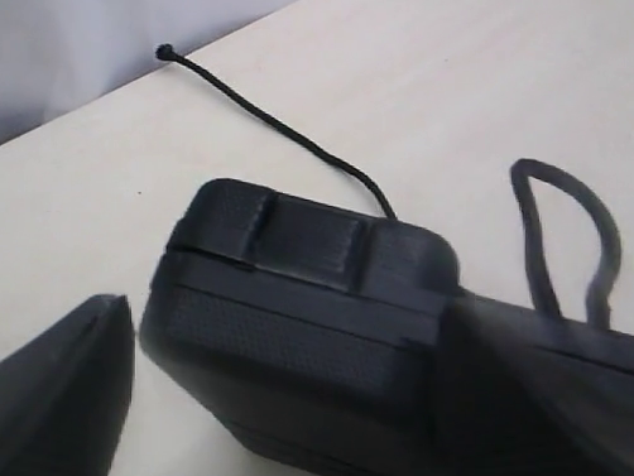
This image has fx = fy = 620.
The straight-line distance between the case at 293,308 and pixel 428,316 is 1.4 inches.
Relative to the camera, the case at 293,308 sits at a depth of 6.5 inches.
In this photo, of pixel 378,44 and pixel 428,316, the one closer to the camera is pixel 428,316.
